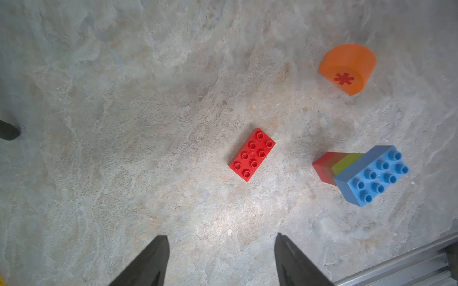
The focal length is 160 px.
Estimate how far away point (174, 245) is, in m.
0.224
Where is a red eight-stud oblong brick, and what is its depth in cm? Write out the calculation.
Location: (245, 163)
Edge pixels: (237, 174), (266, 135)
Apparent size = √((266 − 237)² + (174 − 135)²) = 49 px
Real size ≈ 6.2 cm
Distance from the camera = focal length × real size / apparent size = 160 × 6.2 / 49 = 20.2 cm
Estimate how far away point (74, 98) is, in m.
0.205
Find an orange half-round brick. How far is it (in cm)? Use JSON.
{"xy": [347, 66], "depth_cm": 20.4}
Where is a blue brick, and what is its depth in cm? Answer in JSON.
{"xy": [379, 169], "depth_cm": 16.1}
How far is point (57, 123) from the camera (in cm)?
20.4
